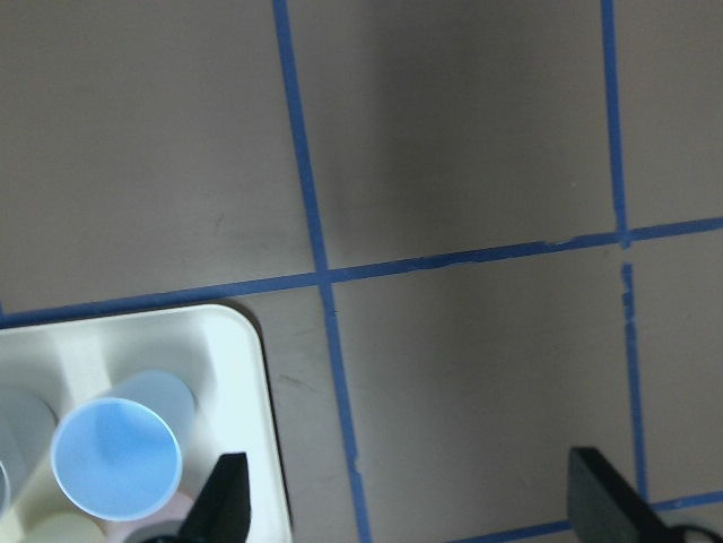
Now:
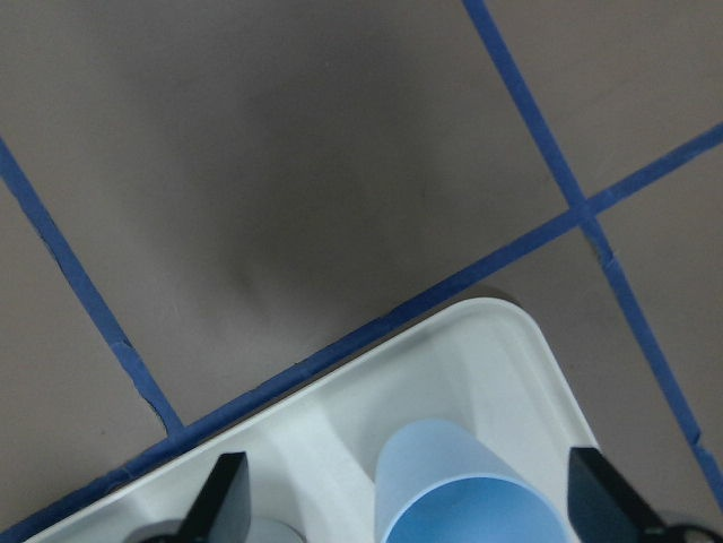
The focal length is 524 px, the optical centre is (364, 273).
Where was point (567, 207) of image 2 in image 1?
[314, 270]
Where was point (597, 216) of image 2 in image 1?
[332, 284]
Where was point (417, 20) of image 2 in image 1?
[254, 111]
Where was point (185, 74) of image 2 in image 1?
[85, 87]
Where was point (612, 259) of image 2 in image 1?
[333, 316]
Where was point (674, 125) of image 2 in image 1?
[407, 244]
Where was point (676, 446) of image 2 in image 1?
[335, 456]
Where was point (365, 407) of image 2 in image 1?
[128, 348]
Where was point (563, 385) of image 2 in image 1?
[262, 383]
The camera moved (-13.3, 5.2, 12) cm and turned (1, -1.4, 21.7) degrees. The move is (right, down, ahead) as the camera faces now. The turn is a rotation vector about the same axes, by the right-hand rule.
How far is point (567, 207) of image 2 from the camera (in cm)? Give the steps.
Same point in image 1: (314, 270)
Lens distortion: small
Without the rotation = (314, 270) rotated by (-1, 1.4, -21.7) degrees = (331, 295)
Shift in x = 331 − 567 = -236 px
Pixels from centre = 331 − 364 = -33 px
Depth = (focal length × move right − pixels from centre × move ahead) ÷ shift = (524 × (-13.3) − (-33) × 12) ÷ (-236) = (-6969.2 − (-396)) ÷ (-236) = -6573.2 ÷ (-236) = 27.9 cm
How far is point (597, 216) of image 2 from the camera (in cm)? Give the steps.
Same point in image 1: (332, 284)
Lens distortion: small
Without the rotation = (332, 284) rotated by (-1, 1.4, -21.7) degrees = (353, 302)
Shift in x = 353 − 597 = -244 px
Pixels from centre = 353 − 364 = -11 px
Depth = (focal length × move right − pixels from centre × move ahead) ÷ shift = (524 × (-13.3) − (-11) × 12) ÷ (-244) = (-6969.2 − (-132)) ÷ (-244) = -6837.2 ÷ (-244) = 28.0 cm
